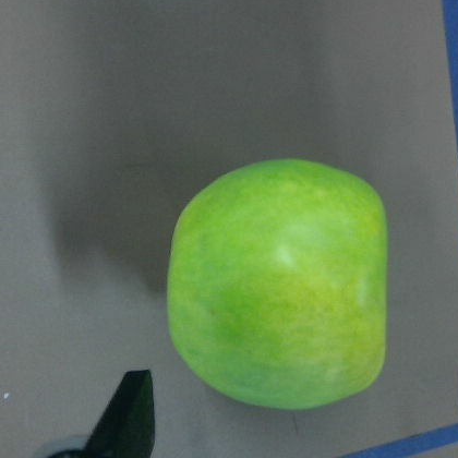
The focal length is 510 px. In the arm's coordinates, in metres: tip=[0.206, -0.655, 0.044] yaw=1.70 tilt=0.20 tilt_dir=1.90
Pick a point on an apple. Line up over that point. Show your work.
Apple: at (279, 255)
Where the gripper would land: (303, 379)
Offset right in the picture ≈ -0.009 m
Offset up in the picture ≈ 0.040 m
Picture right, in the arm's axes = (cos(yaw), sin(yaw)) = (cos(1.70), sin(1.70)) = (-0.129, 0.992)
Picture up, in the arm's axes = (-sin(yaw), cos(yaw)) = (-0.992, -0.129)
Move = offset right × picture right + offset up × picture up = -0.009 × (-0.129, 0.992) + 0.040 × (-0.992, -0.129) = (-0.039, -0.014) m
Target = tip + move = (0.206, -0.655) + (-0.039, -0.014) = (0.167, -0.669) m
Distance to move = √((-0.039)² + (-0.014)²) = 0.041 m
Lined up before the move (within 0.02 m)? 0.041 ≥ 0.02, so no
